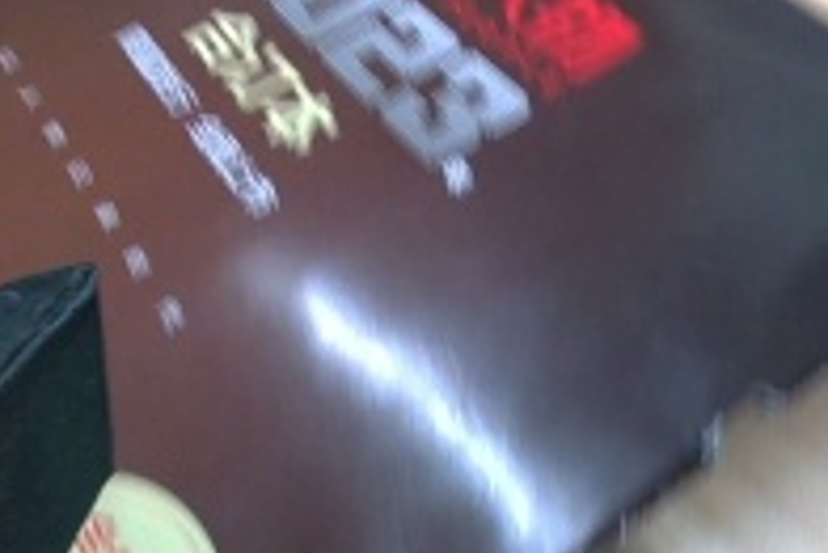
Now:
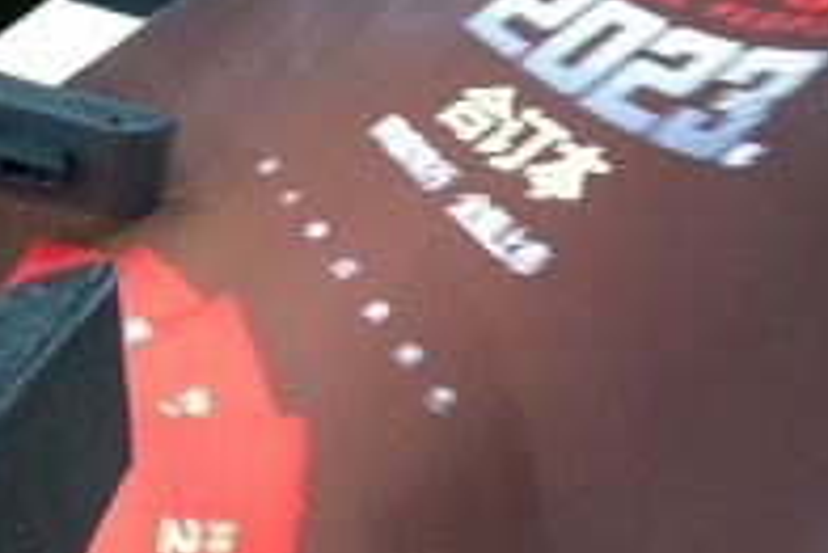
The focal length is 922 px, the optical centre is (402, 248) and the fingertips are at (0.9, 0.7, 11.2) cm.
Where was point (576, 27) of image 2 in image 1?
out of view
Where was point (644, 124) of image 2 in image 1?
[373, 90]
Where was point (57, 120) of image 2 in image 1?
out of view
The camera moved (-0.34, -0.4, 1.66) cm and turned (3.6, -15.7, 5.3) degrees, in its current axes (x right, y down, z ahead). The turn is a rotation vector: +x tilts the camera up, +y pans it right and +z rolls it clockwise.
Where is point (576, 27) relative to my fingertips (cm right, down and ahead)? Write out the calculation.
Match in image 1: out of view, so can't triangulate
Depth ≈ 17.0 cm
Right of the camera = (x − centre x) × depth / focal length = (576 − 402) × 17.0 / 922 = 3.2 cm
Down from the camera = (y − centre y) × depth / focal length = (27 − 248) × 17.0 / 922 = -4.1 cm
Offset = (right, down, depth) − fingertips = (3.2, -4.1, 17.0) − (0.9, 0.7, 11.2) = (2.3, -4.8, 5.8) cm
If I closed now, would that point be between the fingertips? no
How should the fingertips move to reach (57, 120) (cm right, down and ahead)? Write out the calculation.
Match in image 1: out of view, so can't triangulate
Depth ≈ 17.2 cm
Right of the camera = (x − centre x) × depth / focal length = (57 − 402) × 17.2 / 922 = -6.4 cm
Down from the camera = (y − centre y) × depth / focal length = (120 − 248) × 17.2 / 922 = -2.4 cm
Offset = (right, down, depth) − fingertips = (-6.4, -2.4, 17.2) − (0.9, 0.7, 11.2) = (-7.3, -3.1, 6.0) cm
If I closed now, would that point be between the fingertips? no
